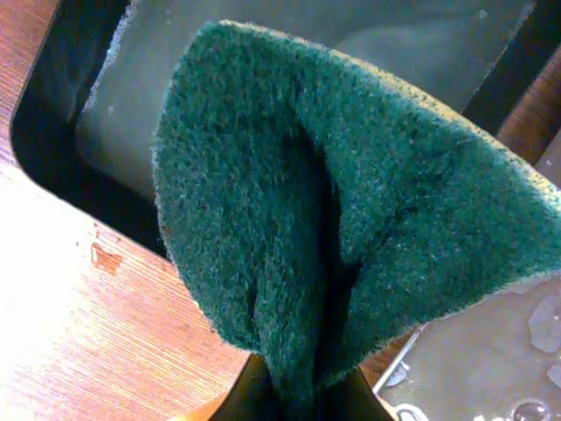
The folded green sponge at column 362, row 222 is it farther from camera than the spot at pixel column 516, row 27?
Nope
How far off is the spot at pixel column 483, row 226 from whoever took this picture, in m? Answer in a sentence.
Along the camera's viewing axis, the spot at pixel column 483, row 226 is 0.057 meters out.
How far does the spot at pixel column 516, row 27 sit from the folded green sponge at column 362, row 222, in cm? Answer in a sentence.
Measured point to point, the folded green sponge at column 362, row 222 and the spot at pixel column 516, row 27 are 18.1 centimeters apart.
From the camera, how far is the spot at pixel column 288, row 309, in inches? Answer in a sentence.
In this image, the depth of the spot at pixel column 288, row 309 is roughly 2.7 inches.
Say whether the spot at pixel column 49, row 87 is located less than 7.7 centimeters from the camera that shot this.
Nope
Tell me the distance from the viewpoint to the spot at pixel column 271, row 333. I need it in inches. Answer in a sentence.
Looking through the camera, the spot at pixel column 271, row 333 is about 2.7 inches away.
